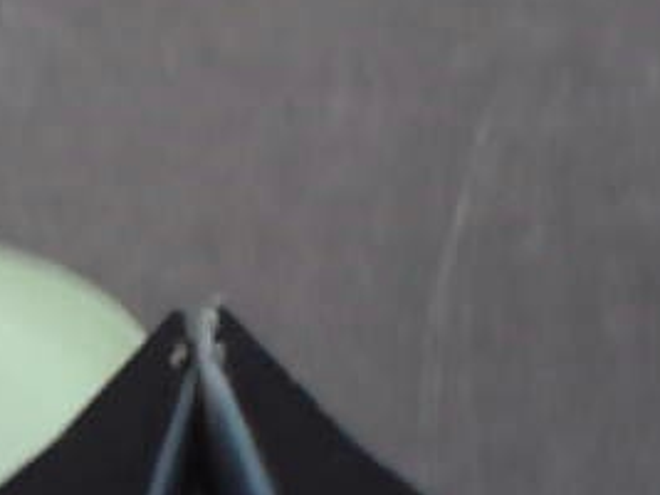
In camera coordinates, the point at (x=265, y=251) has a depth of 0.44 m.
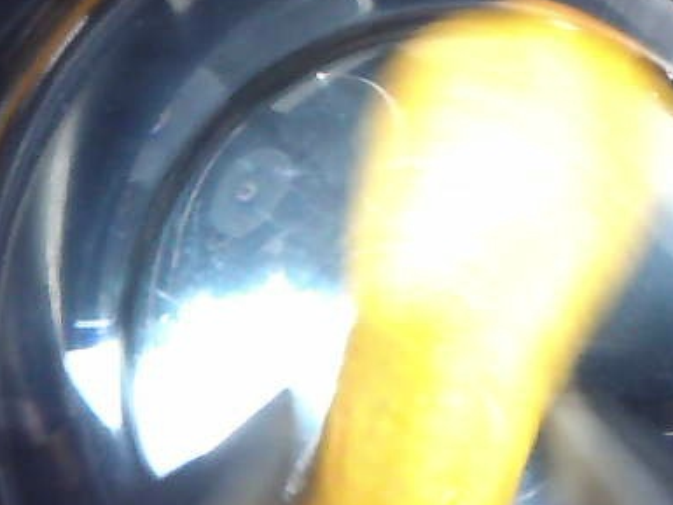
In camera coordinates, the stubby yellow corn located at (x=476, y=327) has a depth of 0.12 m.
